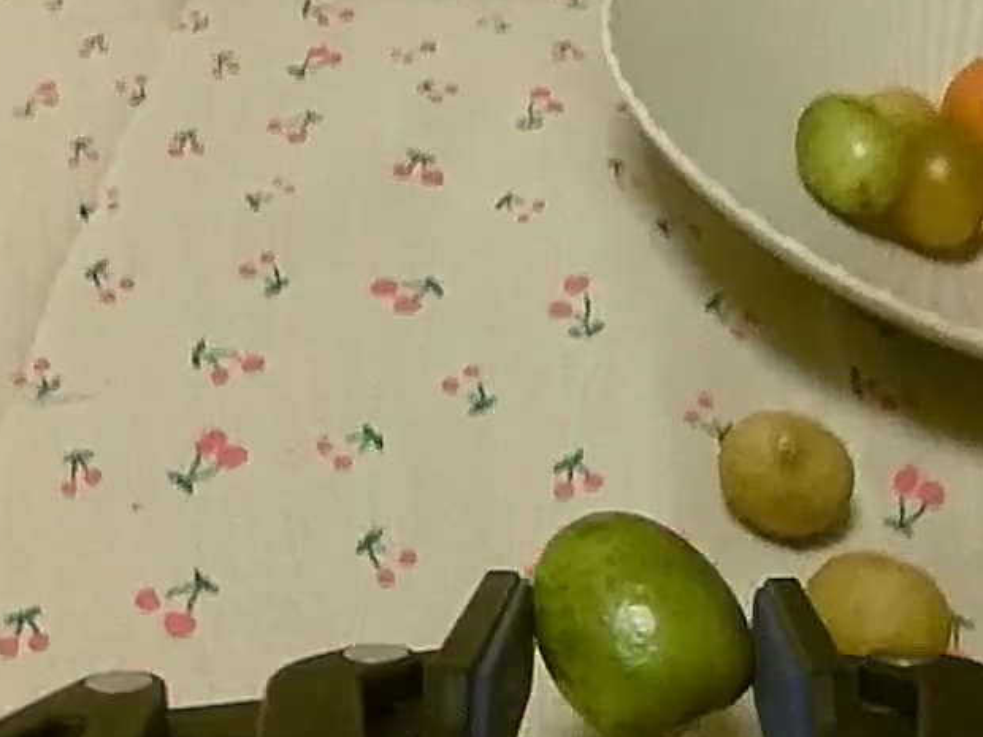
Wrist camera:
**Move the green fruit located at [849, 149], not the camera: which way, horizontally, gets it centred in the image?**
left

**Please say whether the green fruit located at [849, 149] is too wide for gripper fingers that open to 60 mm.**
no

